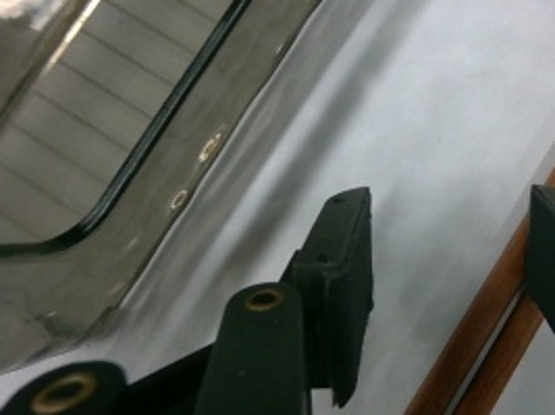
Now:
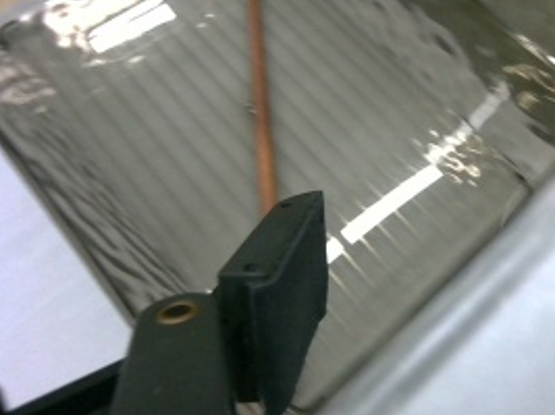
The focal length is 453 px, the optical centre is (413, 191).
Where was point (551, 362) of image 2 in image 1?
[465, 157]
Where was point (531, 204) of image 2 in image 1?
out of view
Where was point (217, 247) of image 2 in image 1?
out of view
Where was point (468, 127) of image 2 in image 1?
out of view
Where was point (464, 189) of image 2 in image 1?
out of view
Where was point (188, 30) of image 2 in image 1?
out of view
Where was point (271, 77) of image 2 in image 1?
out of view
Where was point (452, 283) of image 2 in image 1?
[278, 78]
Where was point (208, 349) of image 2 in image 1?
on the gripper
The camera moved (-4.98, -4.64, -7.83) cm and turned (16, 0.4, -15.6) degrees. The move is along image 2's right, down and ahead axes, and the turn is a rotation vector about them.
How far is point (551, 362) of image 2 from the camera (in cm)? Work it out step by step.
Match in image 1: (465, 157)
Lens distortion: small
Corrected for the turn = (465, 157) rotated by (-16, -0.4, 15.6) degrees = (453, 299)
Parallax in x = 453 - 551 = -98 px
Pixels from centre = 453 - 413 = 40 px
Depth = (focal length * move right - pixels from centre * move ahead) / parallax = (453 * (-4.98) - 40 * (-7.83)) / (-98) = (-2255.94 - (-313.2)) / (-98) = -1942.74 / (-98) = 19.8 cm
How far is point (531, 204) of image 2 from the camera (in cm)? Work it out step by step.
Match in image 1: out of view, so can't triangulate
Estimated depth ≈ 22.2 cm
